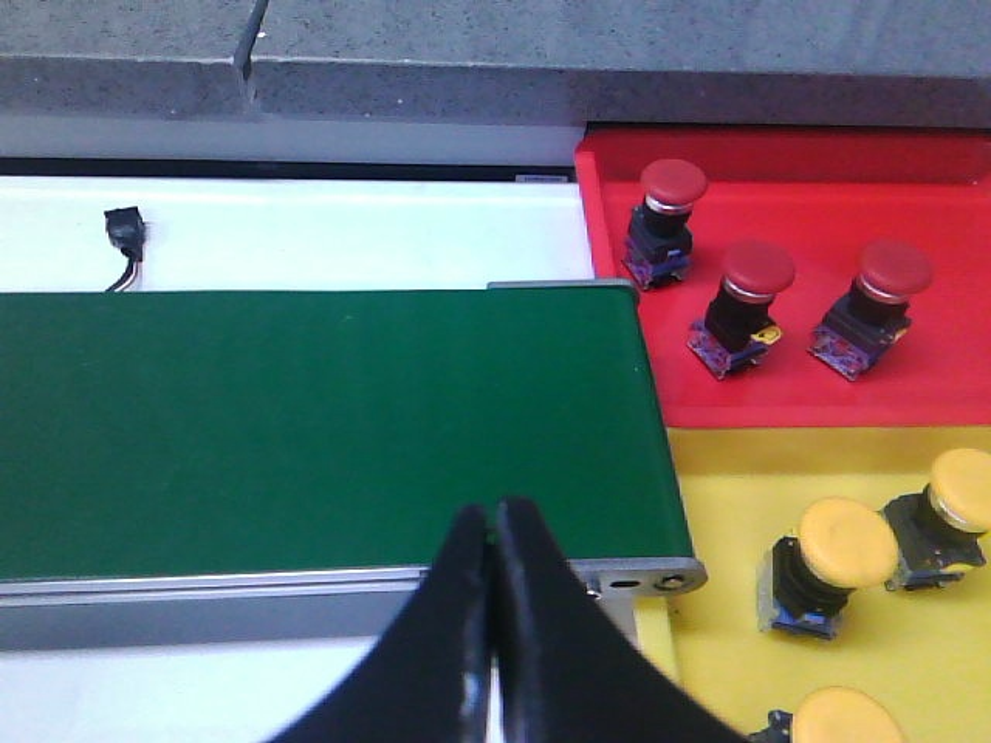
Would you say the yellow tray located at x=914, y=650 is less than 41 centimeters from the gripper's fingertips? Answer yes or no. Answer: Yes
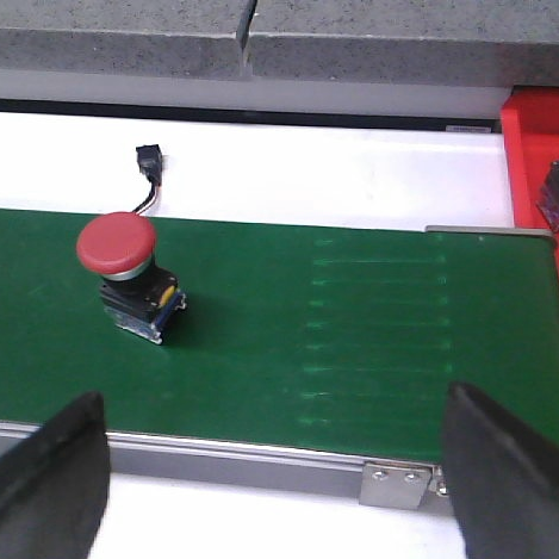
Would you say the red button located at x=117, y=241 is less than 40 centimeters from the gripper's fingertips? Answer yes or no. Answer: Yes
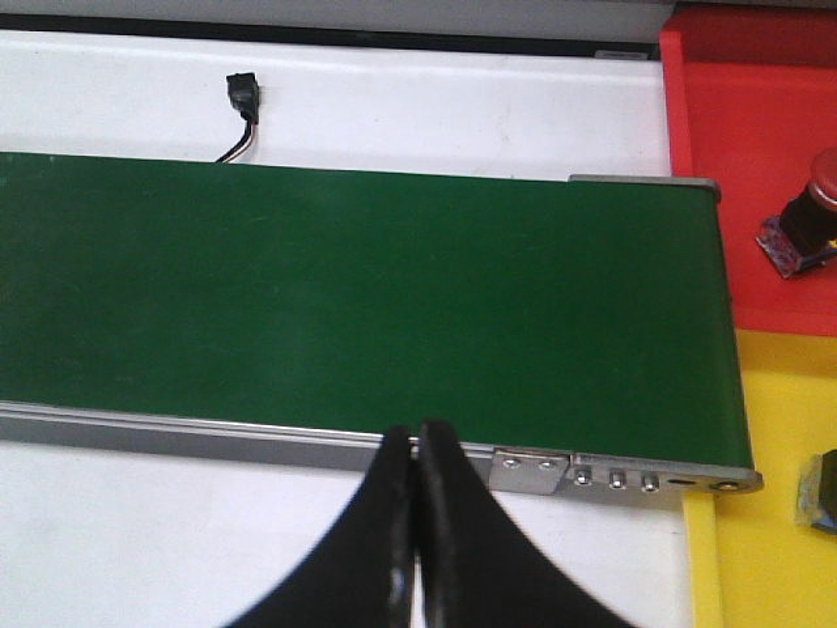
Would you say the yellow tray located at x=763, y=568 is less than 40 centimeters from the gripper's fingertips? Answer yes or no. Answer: Yes
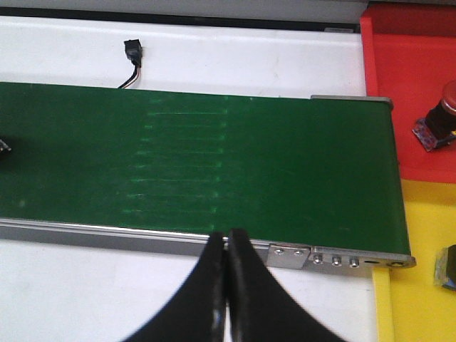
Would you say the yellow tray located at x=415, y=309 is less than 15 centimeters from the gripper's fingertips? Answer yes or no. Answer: No
